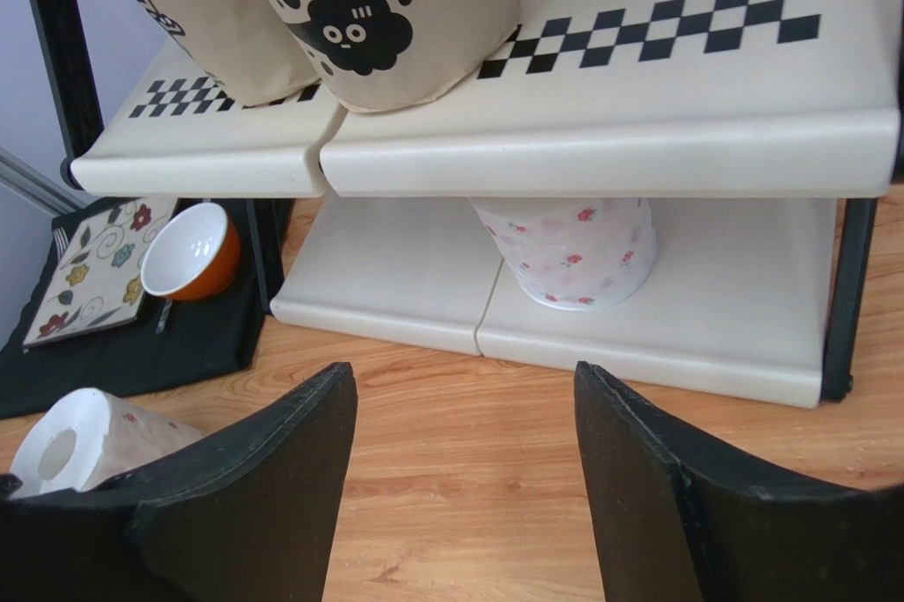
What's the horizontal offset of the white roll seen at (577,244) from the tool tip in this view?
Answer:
6.9cm to the right.
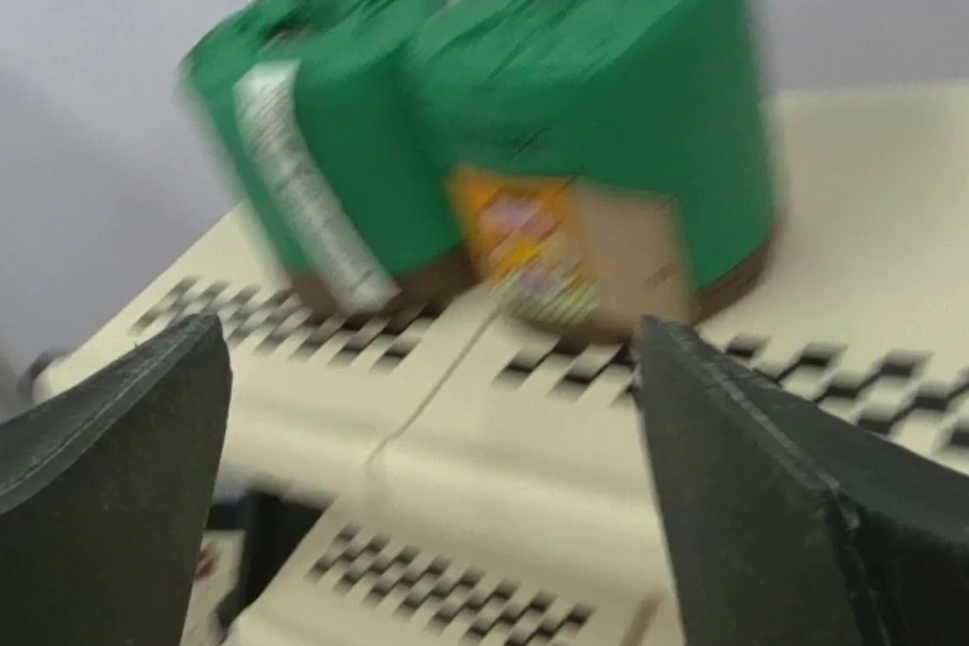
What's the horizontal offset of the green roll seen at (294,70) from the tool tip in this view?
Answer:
5.1cm to the left.
